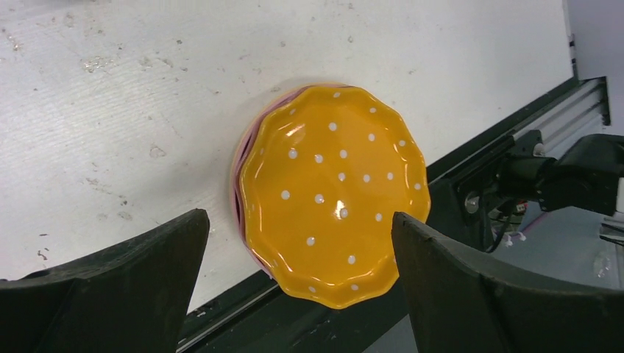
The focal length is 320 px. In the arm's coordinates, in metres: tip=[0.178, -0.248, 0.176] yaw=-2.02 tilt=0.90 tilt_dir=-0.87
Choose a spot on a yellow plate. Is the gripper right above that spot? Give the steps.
Yellow plate: at (334, 172)
Going straight down, the gripper lands at: (238, 190)
Error right in the image ≈ 0.091 m
Error up in the image ≈ 0.012 m
Image right, in the arm's axes = (cos(yaw), sin(yaw)) = (cos(-2.02), sin(-2.02)) = (-0.434, -0.901)
Image up, in the arm's axes = (-sin(yaw), cos(yaw)) = (0.901, -0.434)
Move = error right * image right + error up * image up = 0.091 * (-0.434, -0.901) + 0.012 * (0.901, -0.434) = (-0.029, -0.087) m
Goal = tip + move = (0.178, -0.248) + (-0.029, -0.087) = (0.149, -0.335) m
Length of the move = sqrt((-0.029)^2 + (-0.087)^2) = 0.092 m
Lined up (within 0.02 m)? 0.092 >= 0.02, so no
